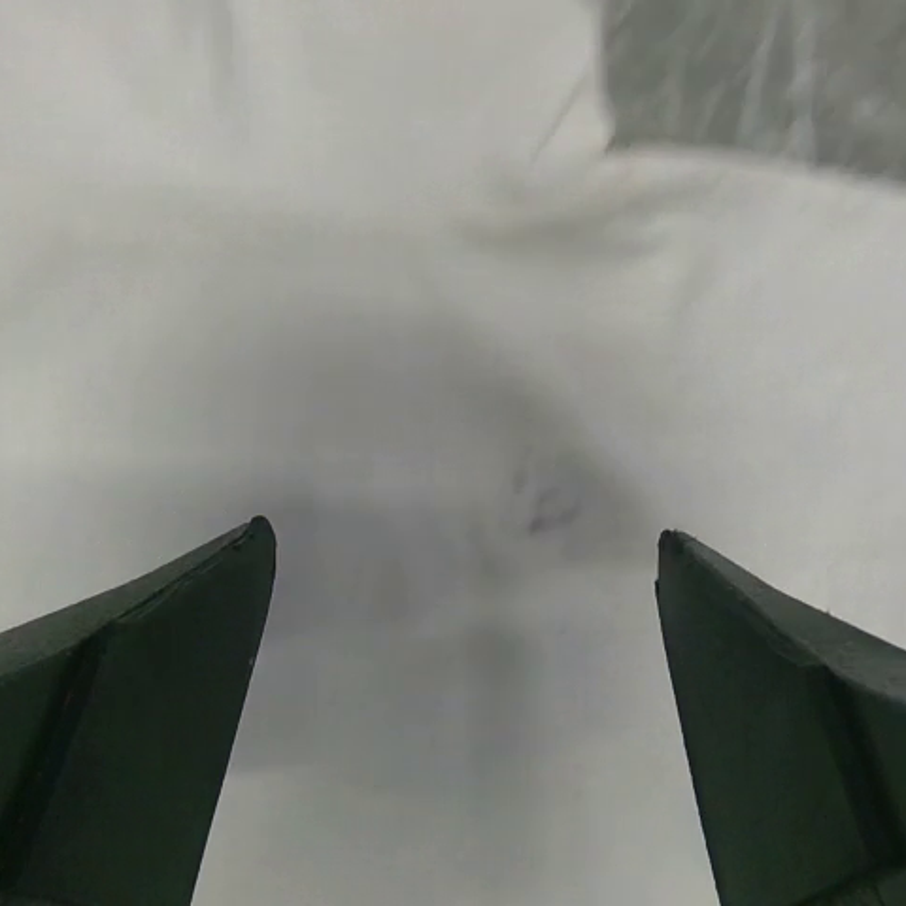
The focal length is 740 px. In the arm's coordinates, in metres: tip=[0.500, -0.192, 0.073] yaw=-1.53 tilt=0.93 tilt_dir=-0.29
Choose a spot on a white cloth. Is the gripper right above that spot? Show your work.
White cloth: at (312, 265)
Going straight down, the gripper lands at: (396, 521)
Gap right in the picture ≈ -0.023 m
Gap up in the picture ≈ 0.064 m
Picture right, in the arm's axes = (cos(yaw), sin(yaw)) = (cos(-1.53), sin(-1.53)) = (0.041, -0.999)
Picture up, in the arm's axes = (-sin(yaw), cos(yaw)) = (0.999, 0.041)
Move = gap right · picture right + gap up · picture up = -0.023 · (0.041, -0.999) + 0.064 · (0.999, 0.041) = (0.063, 0.026) m
New position = tip + move = (0.500, -0.192) + (0.063, 0.026) = (0.563, -0.166) m
Length of the move = √(0.063² + 0.026²) = 0.068 m
Lined up (within 0.02 m)? 0.068 ≥ 0.02, so no
